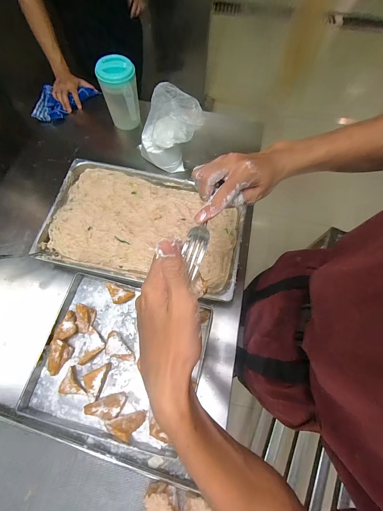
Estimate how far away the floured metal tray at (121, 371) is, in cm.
57.6
